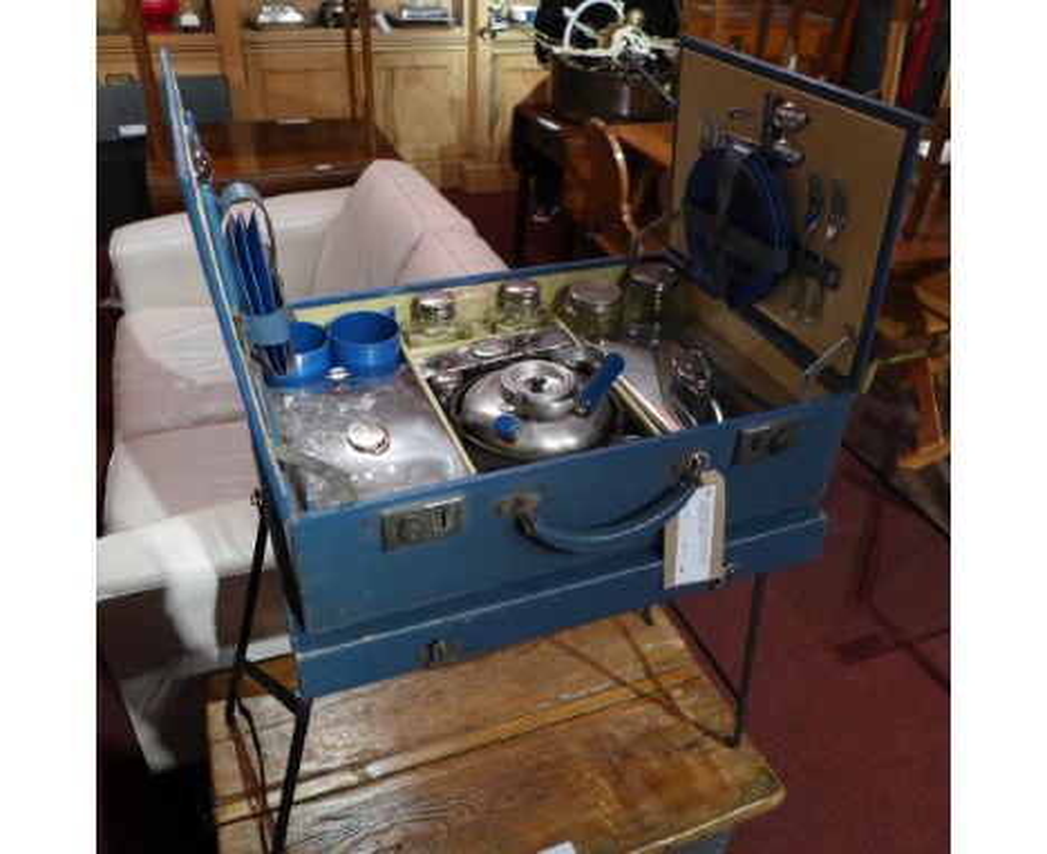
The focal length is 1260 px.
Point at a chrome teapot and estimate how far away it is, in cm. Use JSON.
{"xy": [540, 407], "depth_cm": 127.7}
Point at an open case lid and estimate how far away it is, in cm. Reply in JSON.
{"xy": [826, 153], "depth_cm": 126.6}
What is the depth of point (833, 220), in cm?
127.9
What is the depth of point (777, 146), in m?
1.323
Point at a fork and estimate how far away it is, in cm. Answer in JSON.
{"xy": [806, 240], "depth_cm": 132.3}
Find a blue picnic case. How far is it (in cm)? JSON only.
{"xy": [607, 492], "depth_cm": 124.2}
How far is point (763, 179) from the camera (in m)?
1.320
